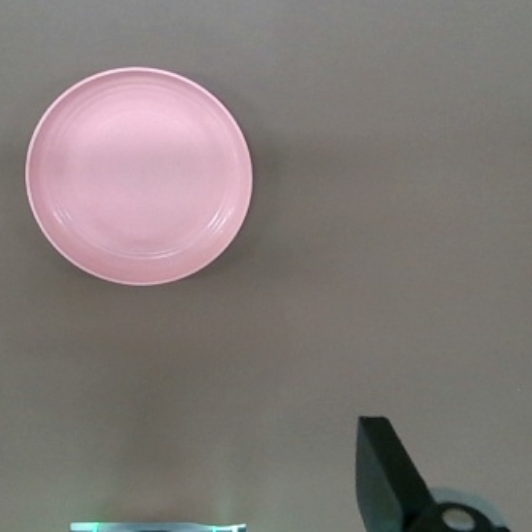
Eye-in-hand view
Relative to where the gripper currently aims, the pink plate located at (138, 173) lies 6.1cm left and 4.8cm up.
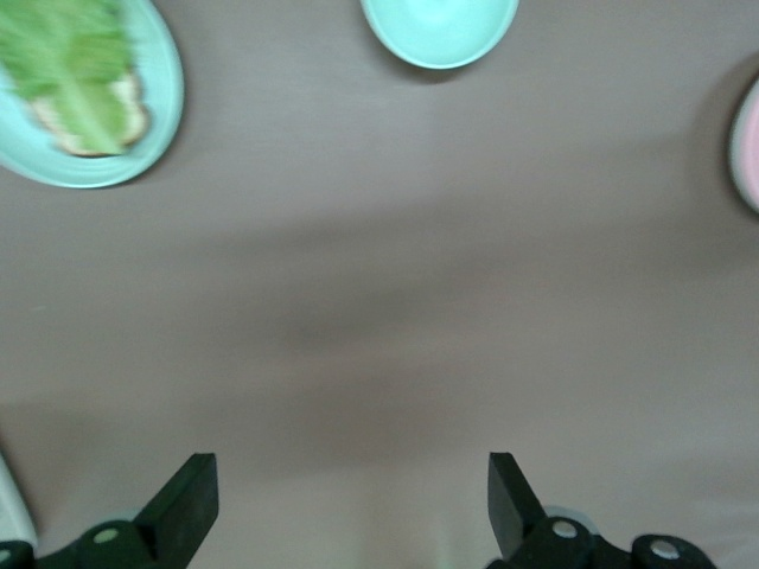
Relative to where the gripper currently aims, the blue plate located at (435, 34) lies 6.0cm right and 28.2cm up.
